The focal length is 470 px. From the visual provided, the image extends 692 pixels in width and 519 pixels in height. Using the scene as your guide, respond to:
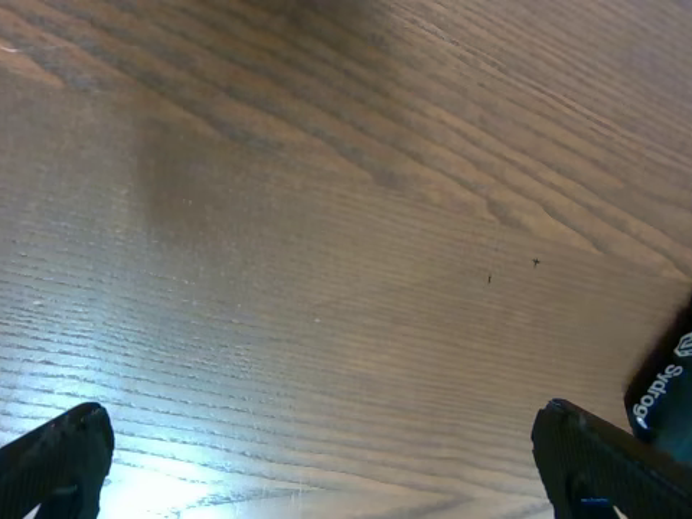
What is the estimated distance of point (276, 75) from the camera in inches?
9.66

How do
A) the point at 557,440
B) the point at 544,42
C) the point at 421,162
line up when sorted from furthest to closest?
the point at 544,42, the point at 421,162, the point at 557,440

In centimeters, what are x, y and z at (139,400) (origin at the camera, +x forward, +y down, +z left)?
(23.2, 7.1, 10.5)

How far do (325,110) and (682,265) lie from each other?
307mm

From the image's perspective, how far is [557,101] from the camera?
0.31 meters

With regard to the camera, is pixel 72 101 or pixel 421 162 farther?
pixel 421 162

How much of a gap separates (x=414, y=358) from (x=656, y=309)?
209 millimetres

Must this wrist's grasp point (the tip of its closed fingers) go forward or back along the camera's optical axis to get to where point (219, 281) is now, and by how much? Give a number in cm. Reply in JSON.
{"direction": "forward", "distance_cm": 14.7}

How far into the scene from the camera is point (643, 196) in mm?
349

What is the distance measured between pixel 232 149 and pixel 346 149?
0.207 feet

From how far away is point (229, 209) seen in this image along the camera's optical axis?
242mm

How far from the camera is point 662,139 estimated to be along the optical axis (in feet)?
1.15

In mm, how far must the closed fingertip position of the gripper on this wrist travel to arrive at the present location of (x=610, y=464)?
51

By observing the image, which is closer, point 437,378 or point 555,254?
point 437,378

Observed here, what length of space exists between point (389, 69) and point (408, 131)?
0.04m

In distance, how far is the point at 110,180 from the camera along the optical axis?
22.0 centimetres

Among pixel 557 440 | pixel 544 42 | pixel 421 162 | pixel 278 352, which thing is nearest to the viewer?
pixel 557 440

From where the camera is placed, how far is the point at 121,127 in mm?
220

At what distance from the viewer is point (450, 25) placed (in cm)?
28.1

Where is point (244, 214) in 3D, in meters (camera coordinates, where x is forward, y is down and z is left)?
(0.245, -0.024, 0.054)

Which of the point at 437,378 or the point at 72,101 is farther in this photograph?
the point at 437,378

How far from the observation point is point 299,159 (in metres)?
0.25

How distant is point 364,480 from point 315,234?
0.500ft

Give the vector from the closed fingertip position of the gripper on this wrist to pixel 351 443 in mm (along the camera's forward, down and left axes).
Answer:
(183, 75, -8)

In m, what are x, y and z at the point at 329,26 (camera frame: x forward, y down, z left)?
(0.254, -0.127, 0.009)

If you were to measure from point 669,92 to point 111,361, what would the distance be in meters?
0.41

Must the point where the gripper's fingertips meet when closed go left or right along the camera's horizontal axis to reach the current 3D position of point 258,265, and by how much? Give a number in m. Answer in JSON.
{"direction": "left", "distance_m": 0.042}
